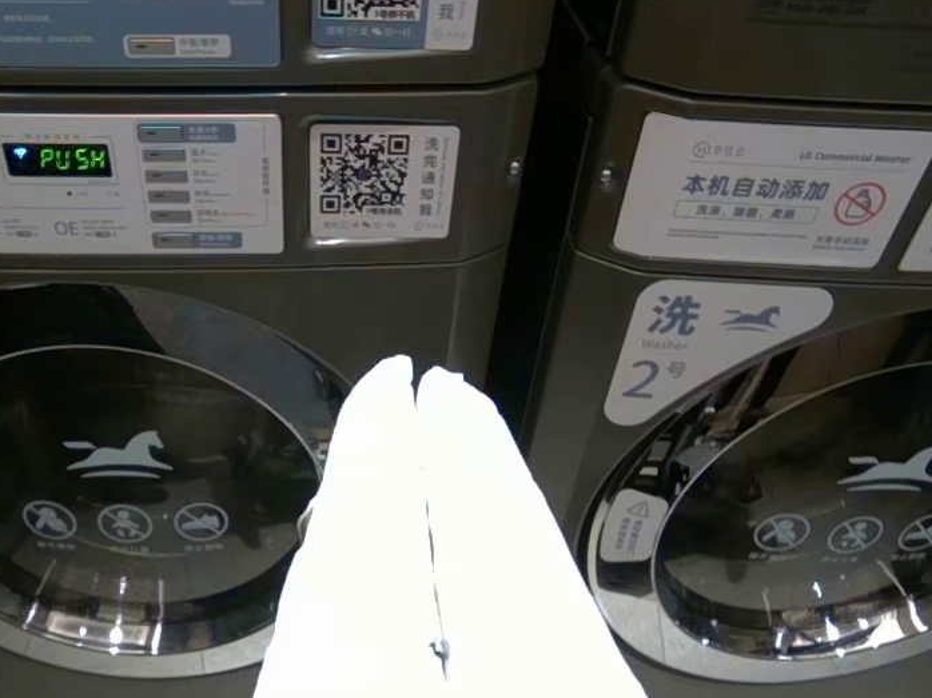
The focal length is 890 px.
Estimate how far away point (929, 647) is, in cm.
100.5
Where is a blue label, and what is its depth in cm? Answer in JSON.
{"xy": [22, 15], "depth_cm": 51.4}
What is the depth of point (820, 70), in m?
0.545
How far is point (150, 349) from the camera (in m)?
0.713
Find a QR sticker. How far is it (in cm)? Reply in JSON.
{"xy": [383, 166], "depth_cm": 59.7}
